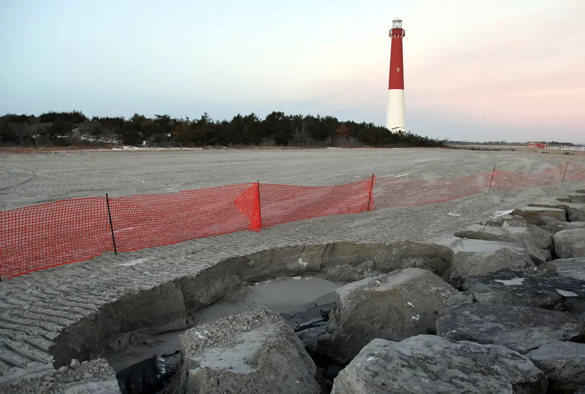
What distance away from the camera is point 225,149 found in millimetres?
24766

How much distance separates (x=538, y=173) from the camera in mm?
16984

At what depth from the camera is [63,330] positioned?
3.33 meters

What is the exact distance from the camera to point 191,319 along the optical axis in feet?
14.7

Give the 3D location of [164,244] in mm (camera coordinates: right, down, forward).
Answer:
(-1983, 728, 5797)

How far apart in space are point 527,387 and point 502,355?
0.82 feet

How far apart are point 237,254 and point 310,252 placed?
119 cm

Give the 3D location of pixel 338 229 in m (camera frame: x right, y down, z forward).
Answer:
(0.84, 0.59, 6.88)

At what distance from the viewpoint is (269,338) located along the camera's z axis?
2.95 m

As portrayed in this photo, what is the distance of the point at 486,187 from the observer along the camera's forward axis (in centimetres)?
1236

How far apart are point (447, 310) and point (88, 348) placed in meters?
3.45

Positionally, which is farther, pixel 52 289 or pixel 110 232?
pixel 110 232

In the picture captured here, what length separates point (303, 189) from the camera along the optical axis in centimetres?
1112

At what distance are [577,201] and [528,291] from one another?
25.2 ft

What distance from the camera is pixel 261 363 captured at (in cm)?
263

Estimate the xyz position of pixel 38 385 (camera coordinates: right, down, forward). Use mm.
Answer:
(-1694, 1253, 2500)

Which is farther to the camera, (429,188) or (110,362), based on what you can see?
(429,188)

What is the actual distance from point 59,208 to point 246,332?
7126mm

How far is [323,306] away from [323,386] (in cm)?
206

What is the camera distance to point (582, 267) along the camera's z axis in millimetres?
4207

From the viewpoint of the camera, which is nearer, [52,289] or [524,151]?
[52,289]

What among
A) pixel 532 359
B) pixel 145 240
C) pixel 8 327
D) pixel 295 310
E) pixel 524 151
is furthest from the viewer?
pixel 524 151

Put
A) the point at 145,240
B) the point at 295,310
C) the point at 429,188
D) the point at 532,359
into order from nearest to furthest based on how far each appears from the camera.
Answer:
the point at 532,359, the point at 295,310, the point at 145,240, the point at 429,188
